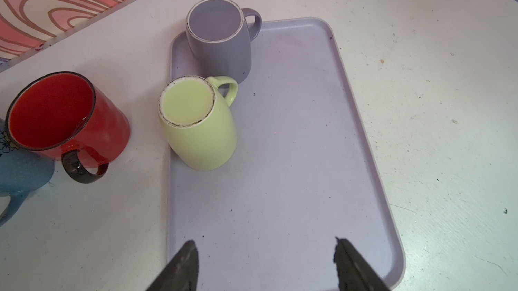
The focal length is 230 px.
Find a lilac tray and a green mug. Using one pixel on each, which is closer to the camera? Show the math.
Lilac tray: at (296, 191), depth ≈ 30.1 cm
Green mug: at (194, 112), depth ≈ 22.9 cm
Compare the depths: 22.9 < 30.1
Closer to the camera: green mug
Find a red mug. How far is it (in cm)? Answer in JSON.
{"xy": [63, 121], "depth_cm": 30.0}
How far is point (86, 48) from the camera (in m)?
0.384
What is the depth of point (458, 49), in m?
0.402
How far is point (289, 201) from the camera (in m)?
0.296
